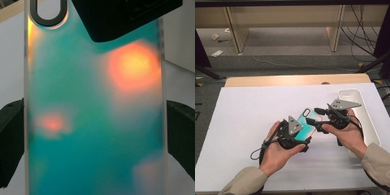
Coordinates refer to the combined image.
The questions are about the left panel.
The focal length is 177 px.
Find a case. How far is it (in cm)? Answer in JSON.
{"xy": [94, 122], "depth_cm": 8.1}
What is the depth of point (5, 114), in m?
0.081
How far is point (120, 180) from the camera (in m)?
0.082
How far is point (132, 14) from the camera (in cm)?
6.8
